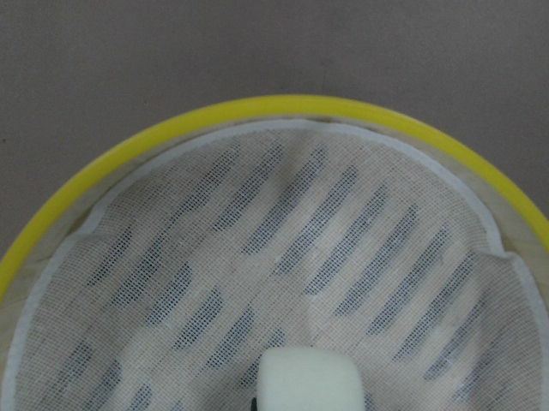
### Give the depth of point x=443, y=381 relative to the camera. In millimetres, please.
169mm

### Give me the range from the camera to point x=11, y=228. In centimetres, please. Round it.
19cm

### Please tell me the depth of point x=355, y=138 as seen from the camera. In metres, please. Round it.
0.15m

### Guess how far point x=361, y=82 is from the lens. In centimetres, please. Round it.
19cm

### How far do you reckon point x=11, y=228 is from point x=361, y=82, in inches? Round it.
7in

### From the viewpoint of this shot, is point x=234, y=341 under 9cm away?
no

